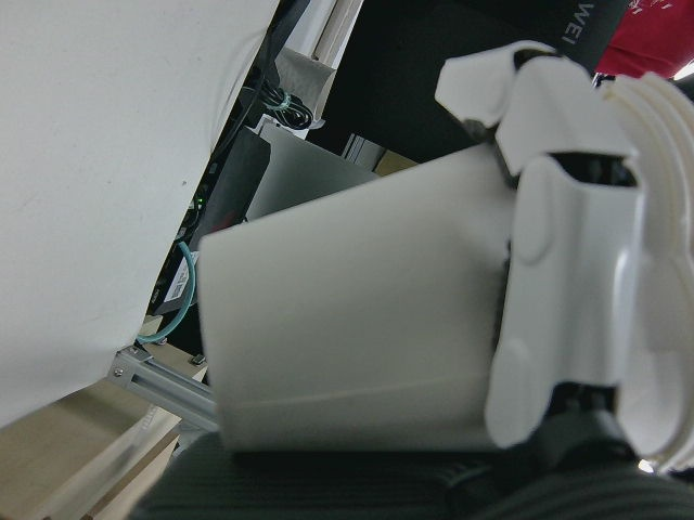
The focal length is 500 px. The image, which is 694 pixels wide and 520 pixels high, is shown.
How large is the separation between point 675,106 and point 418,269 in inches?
2.11

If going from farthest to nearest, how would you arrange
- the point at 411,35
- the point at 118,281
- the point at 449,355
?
the point at 411,35 → the point at 118,281 → the point at 449,355

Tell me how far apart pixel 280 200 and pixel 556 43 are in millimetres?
463

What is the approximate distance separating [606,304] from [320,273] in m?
0.05

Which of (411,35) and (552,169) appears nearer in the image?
(552,169)

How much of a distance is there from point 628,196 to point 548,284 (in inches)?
0.69

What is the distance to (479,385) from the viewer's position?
90mm

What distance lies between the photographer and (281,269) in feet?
0.34

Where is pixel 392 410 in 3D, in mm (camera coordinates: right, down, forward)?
(8, 27, 92)

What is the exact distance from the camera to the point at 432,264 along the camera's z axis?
9.5 cm

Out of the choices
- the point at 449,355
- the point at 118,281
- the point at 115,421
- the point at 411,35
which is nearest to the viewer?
the point at 449,355

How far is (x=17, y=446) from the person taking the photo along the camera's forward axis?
44.0 cm

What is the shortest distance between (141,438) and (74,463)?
13.7cm

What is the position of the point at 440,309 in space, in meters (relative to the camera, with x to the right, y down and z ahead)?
(0.017, 0.008, 0.093)

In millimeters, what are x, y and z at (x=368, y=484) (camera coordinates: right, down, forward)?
(3, 38, 86)

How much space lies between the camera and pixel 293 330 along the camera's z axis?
0.10 m

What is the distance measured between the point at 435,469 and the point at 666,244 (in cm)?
5.5

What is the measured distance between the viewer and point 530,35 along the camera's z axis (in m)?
0.64

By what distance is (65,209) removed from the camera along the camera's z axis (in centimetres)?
32.0

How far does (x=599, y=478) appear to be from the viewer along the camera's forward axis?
0.225ft

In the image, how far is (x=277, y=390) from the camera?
96mm

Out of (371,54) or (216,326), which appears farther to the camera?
(371,54)

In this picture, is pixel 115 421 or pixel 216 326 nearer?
pixel 216 326
